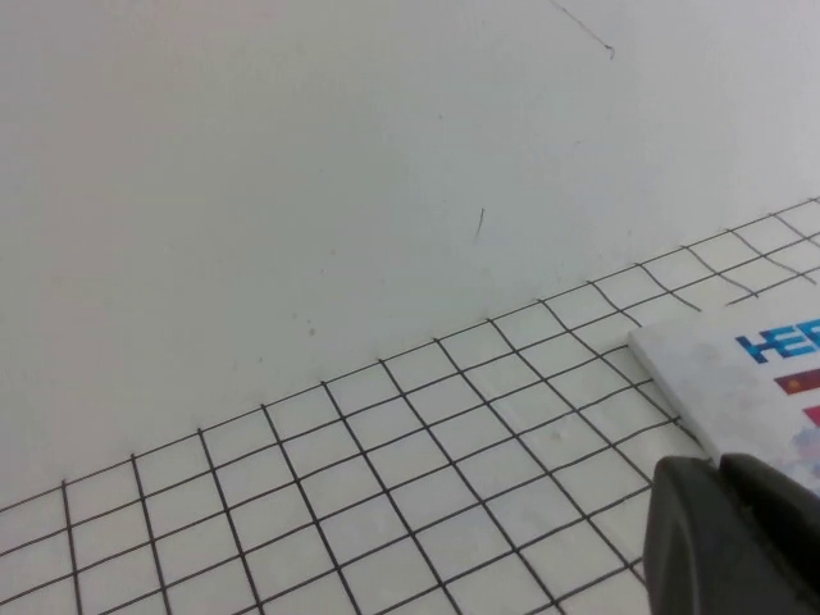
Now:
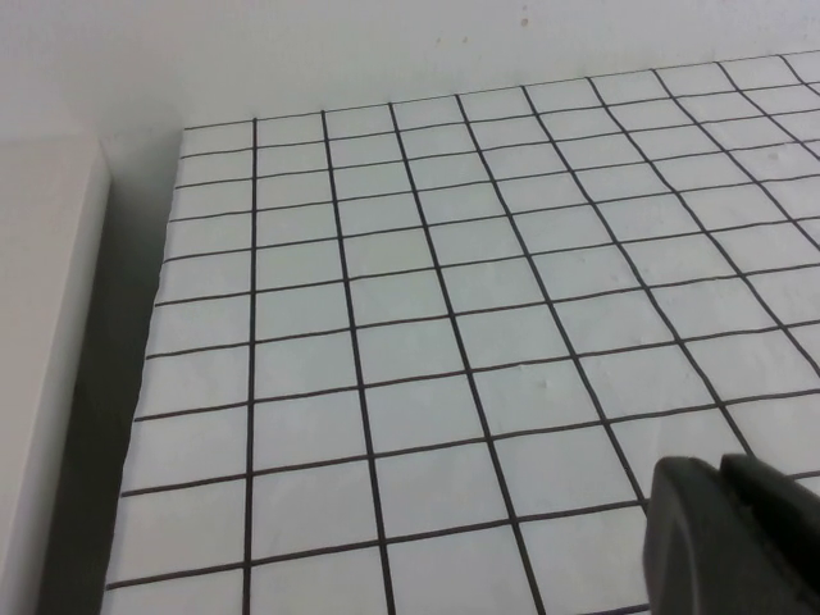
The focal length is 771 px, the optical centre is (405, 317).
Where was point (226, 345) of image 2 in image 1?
out of view
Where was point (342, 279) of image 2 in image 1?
out of view
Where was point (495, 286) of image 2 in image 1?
out of view
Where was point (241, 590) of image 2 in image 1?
out of view
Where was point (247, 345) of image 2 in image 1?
out of view
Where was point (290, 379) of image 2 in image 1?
out of view
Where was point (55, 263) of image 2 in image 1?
out of view
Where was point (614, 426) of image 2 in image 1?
out of view
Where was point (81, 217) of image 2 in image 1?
out of view
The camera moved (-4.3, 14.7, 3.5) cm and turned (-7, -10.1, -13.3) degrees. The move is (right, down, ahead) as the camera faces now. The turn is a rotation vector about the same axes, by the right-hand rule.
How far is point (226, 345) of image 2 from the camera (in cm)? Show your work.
Match in image 1: out of view, so can't triangulate
Estimated depth ≈ 37.0 cm
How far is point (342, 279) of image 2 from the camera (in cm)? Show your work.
Match in image 1: out of view, so can't triangulate
Estimated depth ≈ 40.4 cm
